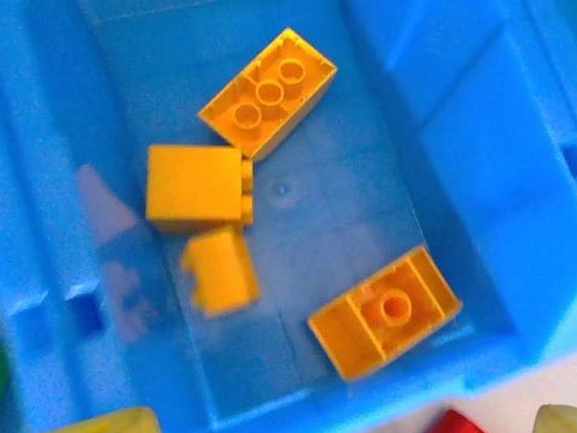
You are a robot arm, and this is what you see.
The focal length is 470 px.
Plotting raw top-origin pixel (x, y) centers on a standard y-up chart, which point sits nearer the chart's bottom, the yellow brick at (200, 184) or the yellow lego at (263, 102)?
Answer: the yellow lego
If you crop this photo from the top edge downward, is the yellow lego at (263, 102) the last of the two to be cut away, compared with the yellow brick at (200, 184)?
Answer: no
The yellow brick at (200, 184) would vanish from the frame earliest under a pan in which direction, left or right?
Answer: right
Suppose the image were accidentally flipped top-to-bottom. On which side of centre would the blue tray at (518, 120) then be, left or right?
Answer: right
